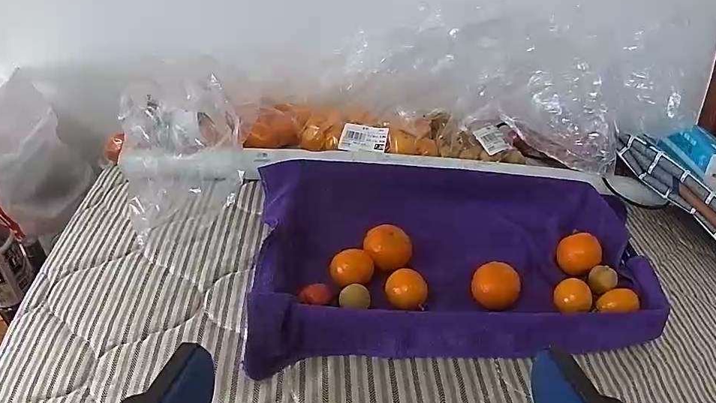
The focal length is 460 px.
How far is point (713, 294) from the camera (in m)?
0.40
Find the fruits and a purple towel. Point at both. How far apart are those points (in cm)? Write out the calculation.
Fruits: pixel (494, 284), depth ≈ 35.4 cm
Purple towel: pixel (455, 199), depth ≈ 48.1 cm
Difference in the image plane ≈ 7.4 cm
Depth difference = 48.1 − 35.4 = 12.7 cm
Total distance = √(difference in the image plane² + depth difference²) = √(7.4² + 12.7²) = 14.7 cm
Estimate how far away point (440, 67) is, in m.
0.57
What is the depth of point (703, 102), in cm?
67.6
